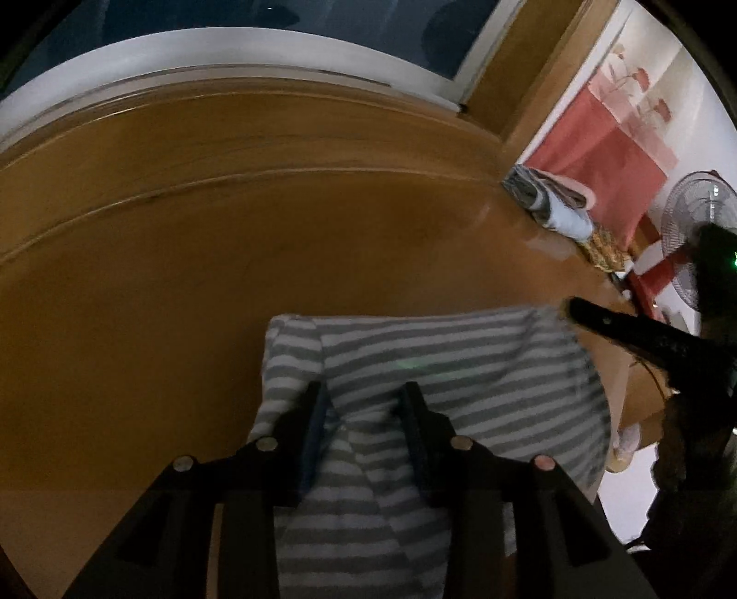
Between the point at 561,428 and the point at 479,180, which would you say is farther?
the point at 479,180

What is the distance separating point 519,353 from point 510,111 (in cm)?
43.7

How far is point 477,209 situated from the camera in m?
0.32

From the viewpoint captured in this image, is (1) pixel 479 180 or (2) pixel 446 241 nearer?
(2) pixel 446 241

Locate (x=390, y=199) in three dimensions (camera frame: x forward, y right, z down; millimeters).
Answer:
(255, 30, -110)

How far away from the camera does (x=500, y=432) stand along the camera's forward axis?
12.1 cm

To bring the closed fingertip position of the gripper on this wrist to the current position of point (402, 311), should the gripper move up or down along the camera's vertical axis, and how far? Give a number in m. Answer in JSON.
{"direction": "up", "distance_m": 0.037}

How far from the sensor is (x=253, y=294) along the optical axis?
151mm

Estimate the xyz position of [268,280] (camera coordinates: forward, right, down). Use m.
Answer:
(0.159, -0.053, -0.020)

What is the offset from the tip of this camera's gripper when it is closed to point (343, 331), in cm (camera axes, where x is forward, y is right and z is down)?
(0.6, -0.7, -2.7)

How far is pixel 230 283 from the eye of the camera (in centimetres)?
15.0

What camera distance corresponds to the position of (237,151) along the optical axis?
0.607ft

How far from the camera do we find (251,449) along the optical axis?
0.258ft

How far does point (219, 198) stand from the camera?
0.19 metres

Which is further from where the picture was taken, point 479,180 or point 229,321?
point 479,180

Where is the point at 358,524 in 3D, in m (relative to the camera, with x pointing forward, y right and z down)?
(0.084, 0.000, 0.077)

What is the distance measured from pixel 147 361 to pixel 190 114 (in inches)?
6.51

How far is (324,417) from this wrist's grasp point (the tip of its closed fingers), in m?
0.03

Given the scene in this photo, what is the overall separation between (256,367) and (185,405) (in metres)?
0.04

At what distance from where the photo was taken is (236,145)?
181mm

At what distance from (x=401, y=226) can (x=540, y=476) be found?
0.21 metres

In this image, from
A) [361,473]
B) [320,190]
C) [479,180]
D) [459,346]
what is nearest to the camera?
[361,473]

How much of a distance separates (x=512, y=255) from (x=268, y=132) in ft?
0.93

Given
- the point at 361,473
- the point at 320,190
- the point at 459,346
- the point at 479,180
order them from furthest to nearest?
the point at 479,180 → the point at 320,190 → the point at 459,346 → the point at 361,473

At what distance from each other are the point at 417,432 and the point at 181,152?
0.23 metres

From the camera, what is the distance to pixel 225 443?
0.353ft

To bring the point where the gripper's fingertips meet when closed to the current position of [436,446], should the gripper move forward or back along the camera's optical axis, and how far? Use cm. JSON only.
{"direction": "back", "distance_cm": 4.5}
